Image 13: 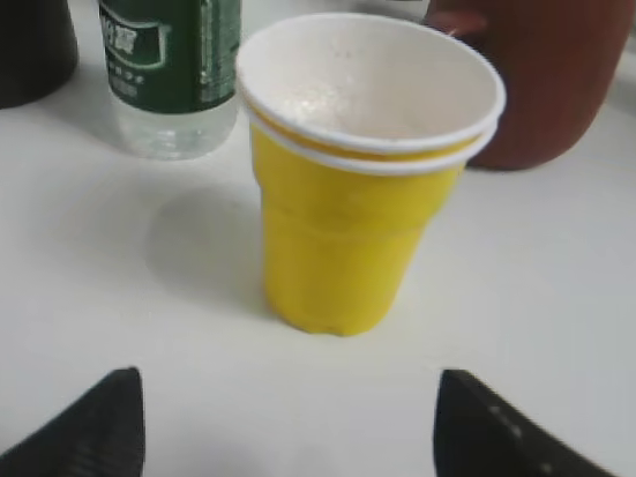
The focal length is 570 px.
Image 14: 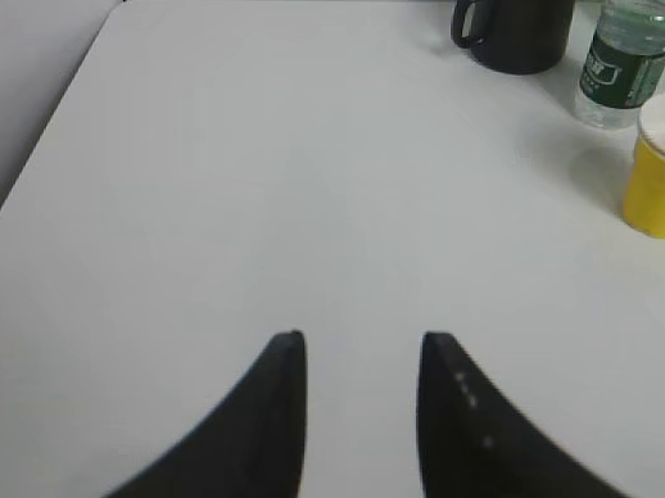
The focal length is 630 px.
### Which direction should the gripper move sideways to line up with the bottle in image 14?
Right

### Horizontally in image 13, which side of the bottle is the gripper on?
Right

